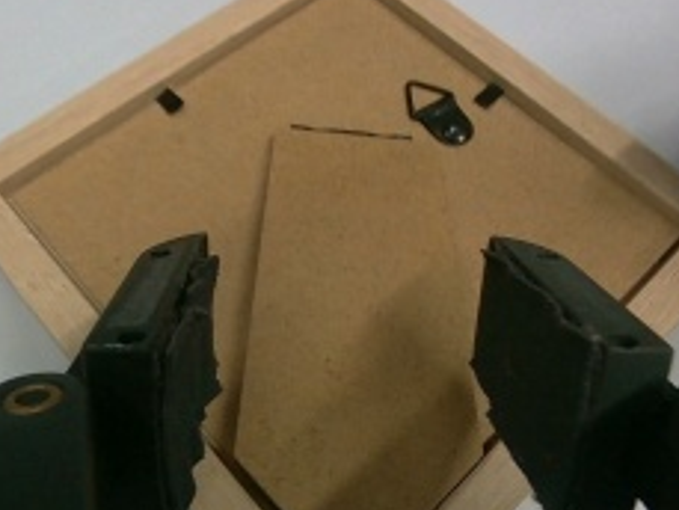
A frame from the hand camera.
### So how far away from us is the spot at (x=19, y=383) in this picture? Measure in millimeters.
around 66 mm

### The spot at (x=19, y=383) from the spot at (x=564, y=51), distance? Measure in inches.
around 7.2 in

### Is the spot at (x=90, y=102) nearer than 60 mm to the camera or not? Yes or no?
no

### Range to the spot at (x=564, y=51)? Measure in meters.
around 0.200 m

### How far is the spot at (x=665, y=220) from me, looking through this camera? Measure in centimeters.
around 14.0 cm

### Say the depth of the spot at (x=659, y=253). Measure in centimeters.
around 13.7 cm

